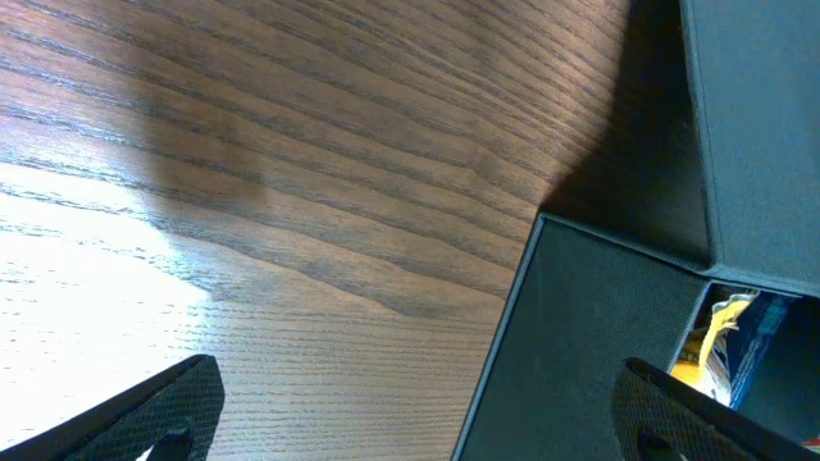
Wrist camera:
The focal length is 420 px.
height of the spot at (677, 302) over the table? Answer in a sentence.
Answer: It's 76 millimeters up.
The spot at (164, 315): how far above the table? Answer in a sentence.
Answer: It's 0 millimeters up.
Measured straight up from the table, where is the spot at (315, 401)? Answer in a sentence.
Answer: It's 0 millimeters up.
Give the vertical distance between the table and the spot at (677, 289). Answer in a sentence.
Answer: Its height is 75 millimeters.
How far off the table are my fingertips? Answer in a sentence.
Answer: The tips are 81 millimeters up.
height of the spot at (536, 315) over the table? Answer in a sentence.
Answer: It's 19 millimeters up.
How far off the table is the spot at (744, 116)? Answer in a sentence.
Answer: It's 55 millimeters up.
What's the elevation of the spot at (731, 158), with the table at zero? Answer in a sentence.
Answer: Its height is 64 millimeters.
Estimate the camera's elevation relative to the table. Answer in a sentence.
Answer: The camera is at 152 millimeters.
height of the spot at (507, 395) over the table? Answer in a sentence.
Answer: It's 19 millimeters up.
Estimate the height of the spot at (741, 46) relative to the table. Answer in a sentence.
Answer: It's 40 millimeters up.
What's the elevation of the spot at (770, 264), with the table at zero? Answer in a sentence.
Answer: It's 83 millimeters up.
